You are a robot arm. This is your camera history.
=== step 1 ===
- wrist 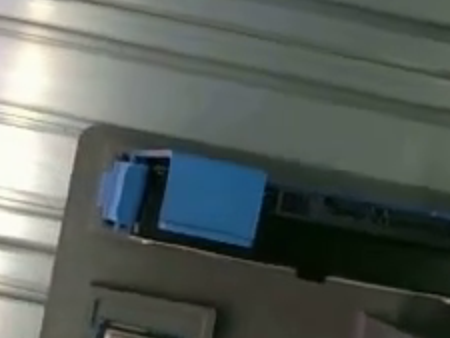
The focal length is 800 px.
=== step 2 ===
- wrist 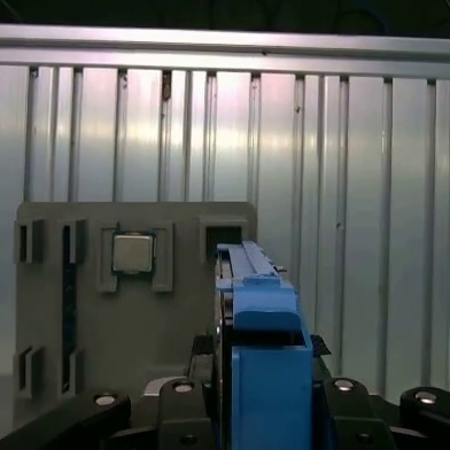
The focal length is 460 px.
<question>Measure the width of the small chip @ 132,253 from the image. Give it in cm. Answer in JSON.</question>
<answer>{"estimate_cm": 3.4}</answer>
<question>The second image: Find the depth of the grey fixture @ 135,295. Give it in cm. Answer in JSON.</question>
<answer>{"estimate_cm": 39.2}</answer>
